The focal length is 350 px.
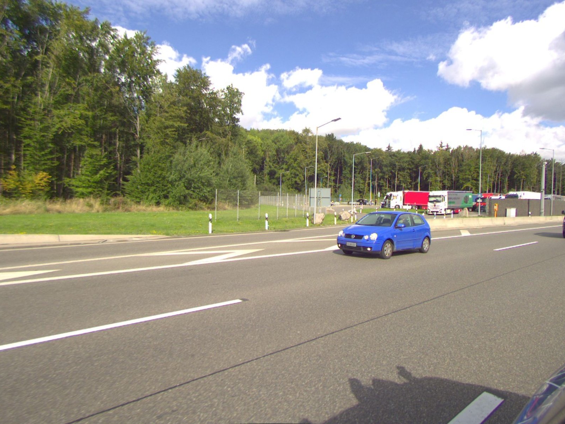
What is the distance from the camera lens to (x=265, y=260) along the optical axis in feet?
32.3

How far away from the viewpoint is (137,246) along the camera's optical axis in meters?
13.1

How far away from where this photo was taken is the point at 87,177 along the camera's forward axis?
37118mm

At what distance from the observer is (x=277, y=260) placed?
9712 millimetres

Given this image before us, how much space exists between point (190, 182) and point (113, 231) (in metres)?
22.4

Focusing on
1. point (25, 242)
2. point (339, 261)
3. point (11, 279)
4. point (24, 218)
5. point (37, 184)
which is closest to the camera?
point (11, 279)

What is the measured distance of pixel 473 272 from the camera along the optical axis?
8.34m

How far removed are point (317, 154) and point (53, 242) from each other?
20597 mm

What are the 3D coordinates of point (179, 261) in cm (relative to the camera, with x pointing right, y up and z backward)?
(-282, -131, -952)

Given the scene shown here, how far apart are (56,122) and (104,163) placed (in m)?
7.91

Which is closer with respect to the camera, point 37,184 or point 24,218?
point 24,218

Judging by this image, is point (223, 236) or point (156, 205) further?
point (156, 205)

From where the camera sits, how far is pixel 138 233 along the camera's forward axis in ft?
56.1

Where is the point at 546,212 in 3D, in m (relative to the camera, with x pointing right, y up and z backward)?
(39.65, -0.05, -53.69)

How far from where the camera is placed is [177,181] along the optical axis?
125 ft

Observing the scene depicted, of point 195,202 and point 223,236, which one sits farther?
point 195,202

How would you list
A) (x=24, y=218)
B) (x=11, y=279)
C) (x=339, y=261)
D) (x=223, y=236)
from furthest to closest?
(x=24, y=218) → (x=223, y=236) → (x=339, y=261) → (x=11, y=279)

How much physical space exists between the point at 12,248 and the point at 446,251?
15409 mm

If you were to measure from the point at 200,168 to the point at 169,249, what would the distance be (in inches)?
1353

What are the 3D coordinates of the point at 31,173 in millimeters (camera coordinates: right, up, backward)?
(-25328, 3756, -34718)

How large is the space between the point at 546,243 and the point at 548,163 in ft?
156

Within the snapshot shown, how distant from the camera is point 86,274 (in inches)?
303

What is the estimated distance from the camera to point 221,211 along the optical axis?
122ft
